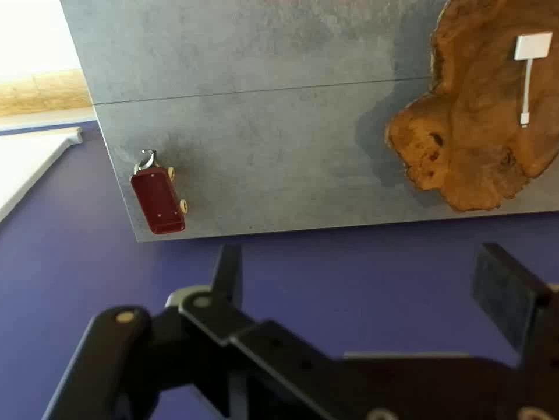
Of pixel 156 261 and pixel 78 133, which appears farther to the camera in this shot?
pixel 78 133

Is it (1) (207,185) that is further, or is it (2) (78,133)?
(2) (78,133)

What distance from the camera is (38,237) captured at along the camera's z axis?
0.786m

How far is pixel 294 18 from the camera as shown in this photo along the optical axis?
49.8cm

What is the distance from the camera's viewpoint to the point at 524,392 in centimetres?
7.4

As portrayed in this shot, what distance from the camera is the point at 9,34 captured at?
1.295 meters

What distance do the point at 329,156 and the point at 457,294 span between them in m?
0.255

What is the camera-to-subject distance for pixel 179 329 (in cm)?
11.2

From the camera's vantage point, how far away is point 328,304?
57.8 cm

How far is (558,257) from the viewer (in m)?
0.595

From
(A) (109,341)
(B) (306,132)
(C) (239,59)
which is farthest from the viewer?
(B) (306,132)

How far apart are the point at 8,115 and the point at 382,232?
135.9 cm

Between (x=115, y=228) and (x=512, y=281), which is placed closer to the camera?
(x=512, y=281)

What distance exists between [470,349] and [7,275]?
701mm

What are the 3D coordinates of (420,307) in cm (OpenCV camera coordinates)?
(18.4, 12.7, 55.8)

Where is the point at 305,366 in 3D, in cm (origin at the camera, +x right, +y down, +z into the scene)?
(0.5, 3.1, 8.5)

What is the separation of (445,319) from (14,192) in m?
0.884

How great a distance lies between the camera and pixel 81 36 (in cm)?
50.7

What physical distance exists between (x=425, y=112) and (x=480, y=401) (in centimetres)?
50.4

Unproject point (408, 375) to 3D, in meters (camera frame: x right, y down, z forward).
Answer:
(0.027, 0.035, 0.090)

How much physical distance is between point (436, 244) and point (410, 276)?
82 millimetres

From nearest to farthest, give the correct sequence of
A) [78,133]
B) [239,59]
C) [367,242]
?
[239,59]
[367,242]
[78,133]

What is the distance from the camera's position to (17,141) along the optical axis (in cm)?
118.4
